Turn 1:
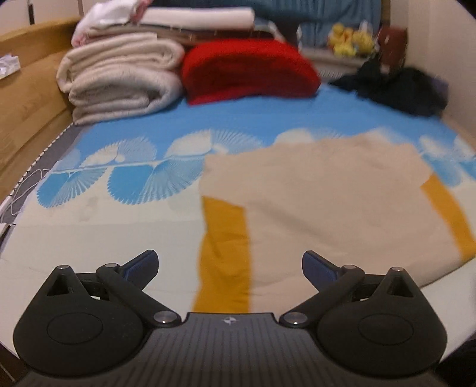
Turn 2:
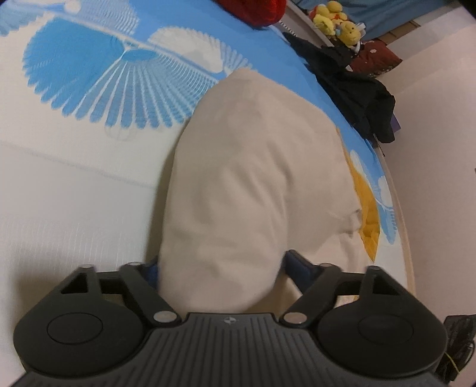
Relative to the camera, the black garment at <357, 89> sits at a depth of 77 centimeters.
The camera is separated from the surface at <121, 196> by 14 centimeters.
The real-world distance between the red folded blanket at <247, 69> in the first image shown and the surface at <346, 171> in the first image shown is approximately 60 centimeters.
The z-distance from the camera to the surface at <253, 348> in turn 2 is 5 centimeters.
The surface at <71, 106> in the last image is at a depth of 14 centimeters.
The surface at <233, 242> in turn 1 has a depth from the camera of 33 centimeters.
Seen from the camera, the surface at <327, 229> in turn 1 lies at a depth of 32 centimeters.
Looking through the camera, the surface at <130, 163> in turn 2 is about 15 centimeters away.
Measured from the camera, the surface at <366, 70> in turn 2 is 105 centimeters away.
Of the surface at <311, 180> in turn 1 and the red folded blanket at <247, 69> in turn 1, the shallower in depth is the surface at <311, 180> in turn 1.
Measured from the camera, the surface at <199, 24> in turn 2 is 34 centimeters away.
